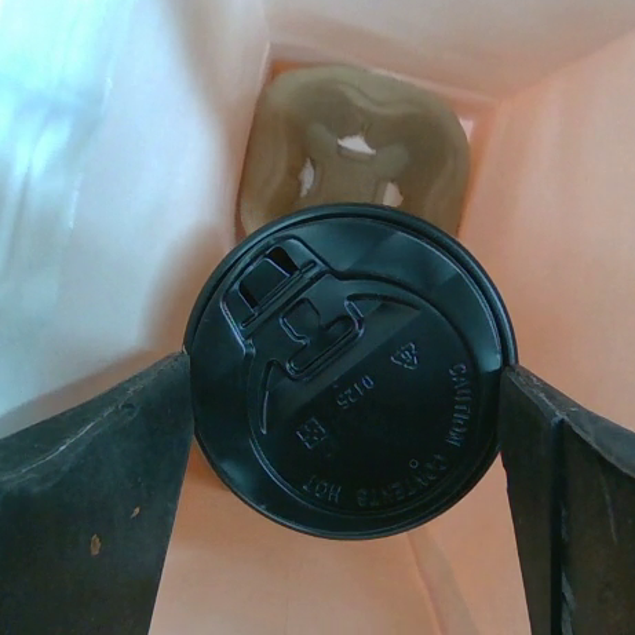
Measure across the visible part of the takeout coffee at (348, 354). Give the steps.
Physical size ≈ 8.3 cm
Opposite edges: (314, 535), (377, 207)
Size in the image = sqrt((377 - 314)^2 + (535 - 207)^2) = 334 px
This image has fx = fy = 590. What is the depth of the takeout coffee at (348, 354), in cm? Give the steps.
Depth = focal length * physical size / size in the image = 590 * 8.3 / 334 = 14.7 cm
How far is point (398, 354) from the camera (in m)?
0.145
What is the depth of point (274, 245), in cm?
14.3
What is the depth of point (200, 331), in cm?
14.1
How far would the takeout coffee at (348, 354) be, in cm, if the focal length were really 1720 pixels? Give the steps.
Depth = focal length * physical size / size in the image = 1720 * 8.3 / 334 = 42.7 cm
